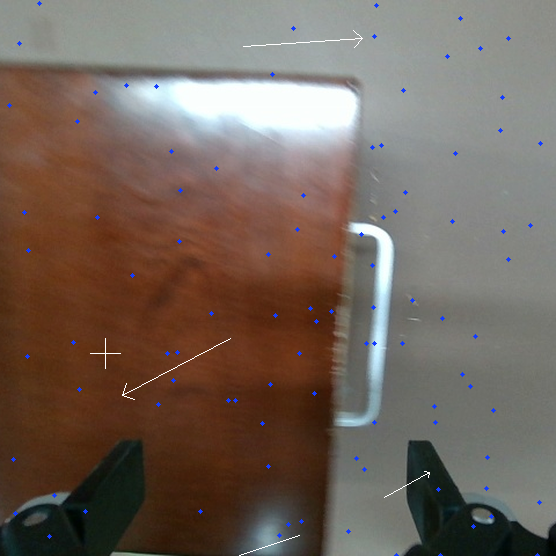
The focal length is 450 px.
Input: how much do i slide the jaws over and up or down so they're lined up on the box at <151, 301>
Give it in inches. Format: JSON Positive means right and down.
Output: {"right_in": -3.6, "down_in": -1.5}
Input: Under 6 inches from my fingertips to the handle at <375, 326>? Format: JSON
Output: {"answer": false}
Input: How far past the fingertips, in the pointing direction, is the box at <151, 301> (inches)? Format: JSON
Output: {"answer_in": 5.3}
